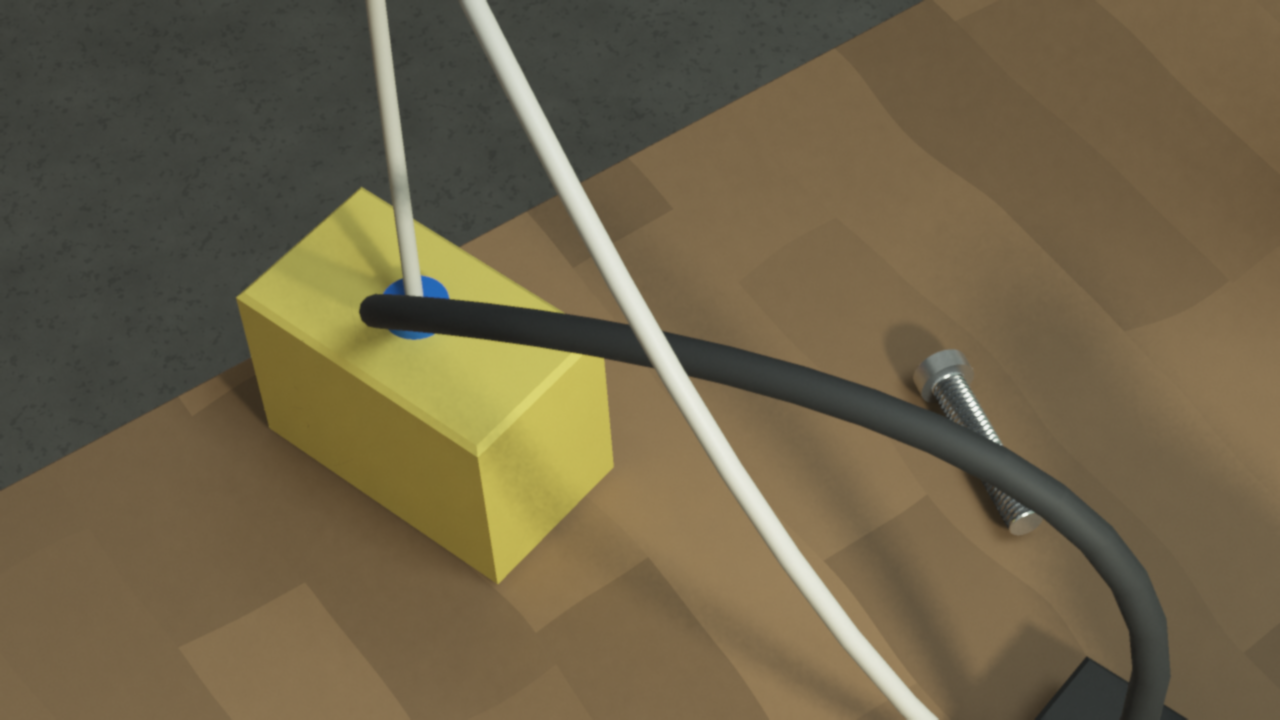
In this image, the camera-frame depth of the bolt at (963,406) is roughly 0.87 m.
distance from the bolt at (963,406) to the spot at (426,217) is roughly 1.28 m
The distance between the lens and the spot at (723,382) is 0.67 m.
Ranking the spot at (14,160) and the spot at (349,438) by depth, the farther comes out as the spot at (14,160).
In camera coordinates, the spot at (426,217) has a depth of 2.11 m.
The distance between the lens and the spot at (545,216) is 0.94 m.
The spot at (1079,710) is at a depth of 0.78 m.
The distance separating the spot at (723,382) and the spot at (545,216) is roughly 0.28 m.
